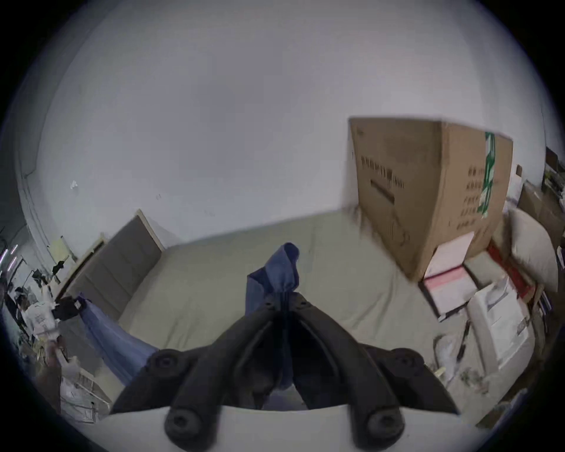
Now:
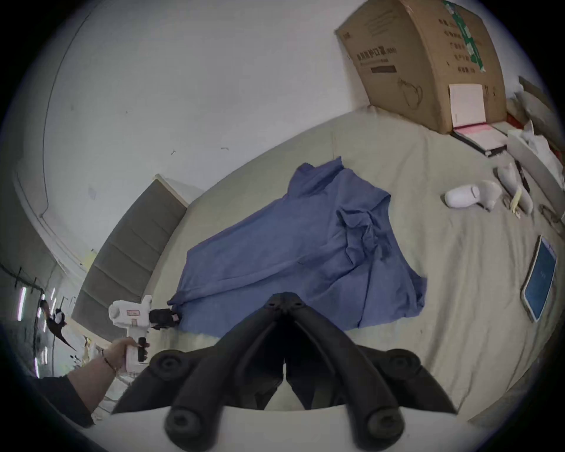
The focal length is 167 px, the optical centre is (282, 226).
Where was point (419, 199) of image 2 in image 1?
hidden
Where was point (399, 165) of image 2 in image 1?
[354, 320]
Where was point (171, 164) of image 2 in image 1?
[155, 205]
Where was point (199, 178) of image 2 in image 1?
[179, 228]
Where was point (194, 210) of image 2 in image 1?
[168, 263]
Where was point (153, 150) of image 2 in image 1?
[140, 184]
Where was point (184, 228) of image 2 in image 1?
[156, 281]
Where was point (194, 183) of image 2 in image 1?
[173, 231]
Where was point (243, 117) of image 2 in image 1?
[233, 190]
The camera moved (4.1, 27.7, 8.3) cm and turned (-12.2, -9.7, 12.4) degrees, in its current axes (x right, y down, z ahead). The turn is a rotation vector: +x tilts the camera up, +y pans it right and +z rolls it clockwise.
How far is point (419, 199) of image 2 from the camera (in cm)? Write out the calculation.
Same point in image 1: hidden, so can't triangulate
Depth by eye ~ 24.5 cm
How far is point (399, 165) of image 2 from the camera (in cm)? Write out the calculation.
Same point in image 1: (354, 320)
Lens distortion: too large to triangulate
Depth by eye ~ 32.4 cm
